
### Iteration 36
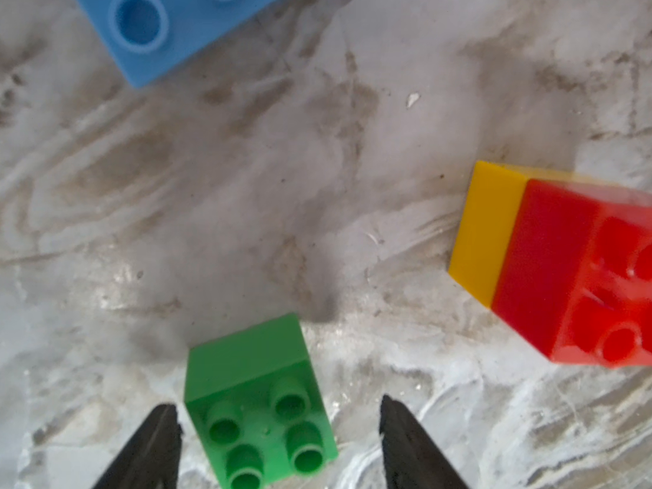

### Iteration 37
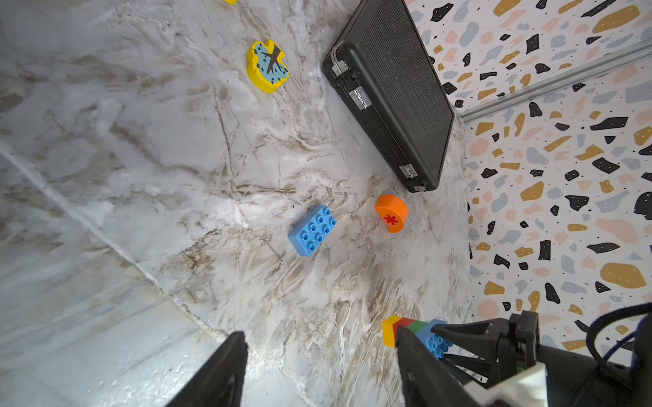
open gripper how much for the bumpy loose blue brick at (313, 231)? Approximately 1.4 inches
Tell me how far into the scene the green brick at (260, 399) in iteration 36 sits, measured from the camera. Approximately 3.7 inches
